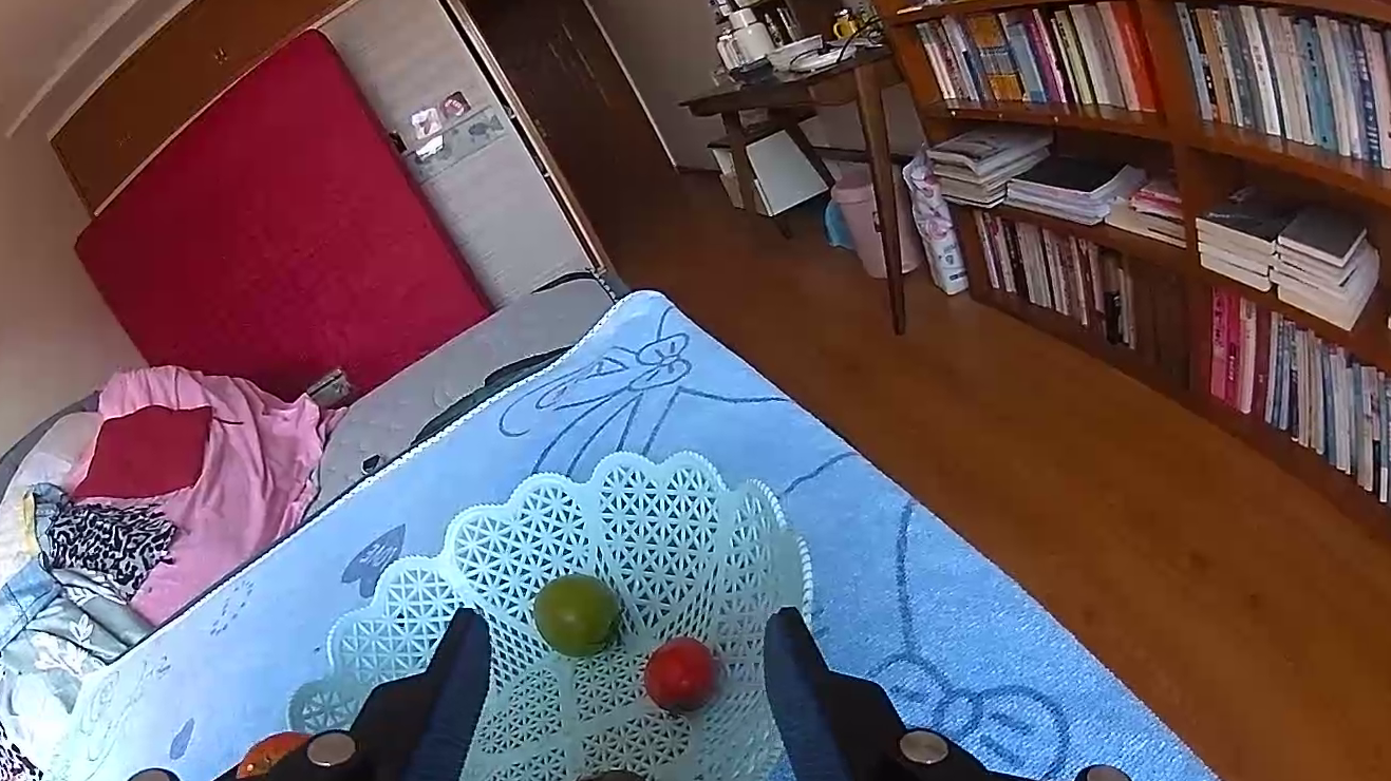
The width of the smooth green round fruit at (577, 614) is 37 mm.
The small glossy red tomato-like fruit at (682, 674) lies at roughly 215 mm from the camera.
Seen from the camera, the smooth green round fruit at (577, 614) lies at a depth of 261 mm.
